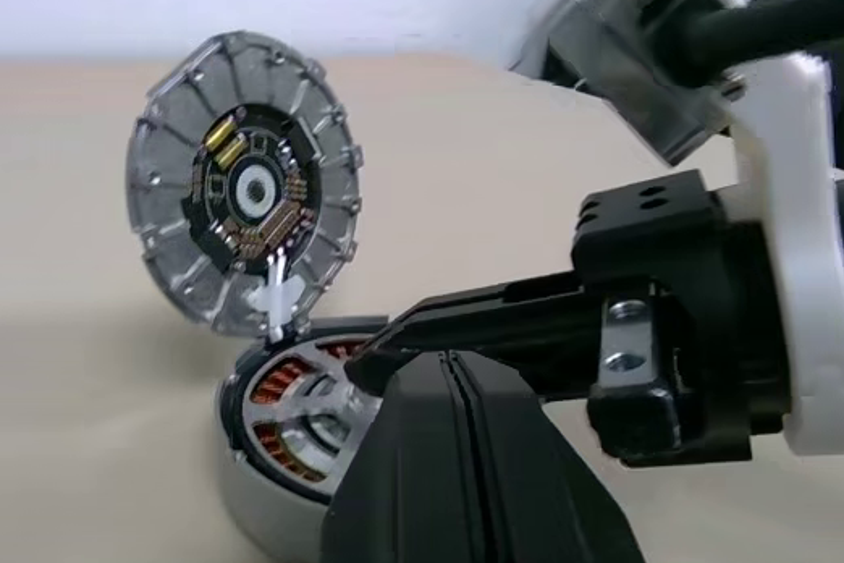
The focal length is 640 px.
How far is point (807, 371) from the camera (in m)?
0.113
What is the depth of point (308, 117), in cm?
21.2
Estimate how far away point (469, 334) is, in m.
0.159
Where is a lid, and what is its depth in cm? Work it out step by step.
Location: (244, 157)
Opposite edges: (226, 334), (260, 36)
Span in the image = sqrt((260 - 226)^2 + (334 - 36)^2) = 300 px
Physical span: about 9.1 cm
Depth = focal length * physical span / span in the image = 640 * 9.1 / 300 = 19.4 cm
